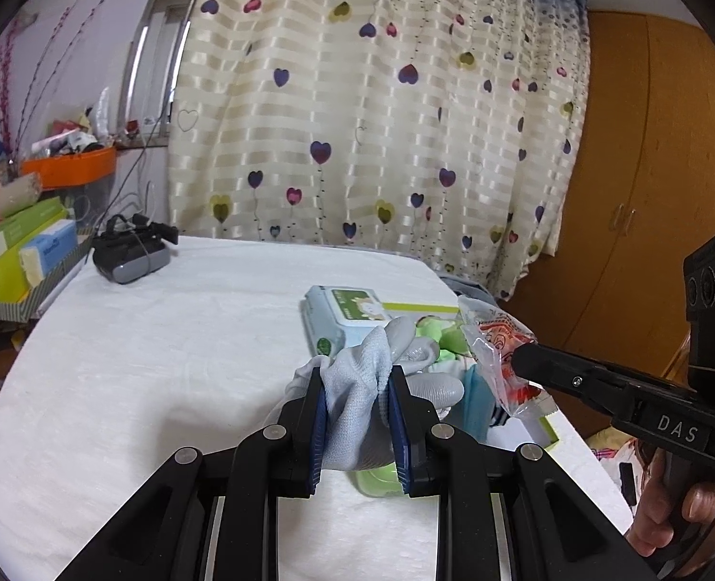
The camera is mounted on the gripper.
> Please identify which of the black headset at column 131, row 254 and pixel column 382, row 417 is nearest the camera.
Pixel column 382, row 417.
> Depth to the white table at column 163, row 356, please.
28.5 cm.
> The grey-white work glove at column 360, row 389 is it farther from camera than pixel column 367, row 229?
No.
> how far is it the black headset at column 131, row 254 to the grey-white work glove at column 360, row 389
46.7 cm.
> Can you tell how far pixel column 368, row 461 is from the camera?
10.4 cm.
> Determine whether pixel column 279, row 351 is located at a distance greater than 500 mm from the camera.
No.
